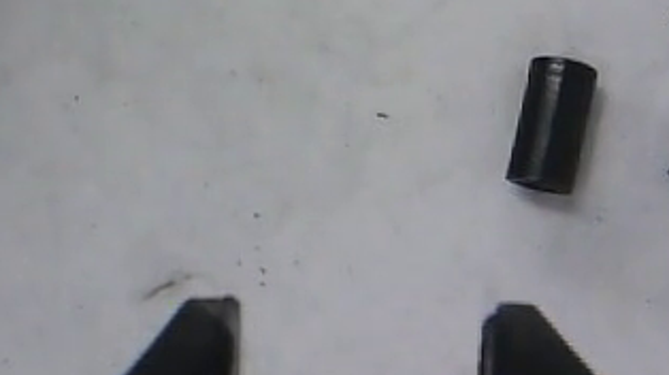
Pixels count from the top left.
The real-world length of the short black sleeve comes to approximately 36 mm.
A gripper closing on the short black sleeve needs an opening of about 18 mm.
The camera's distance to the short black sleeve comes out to 276 mm.
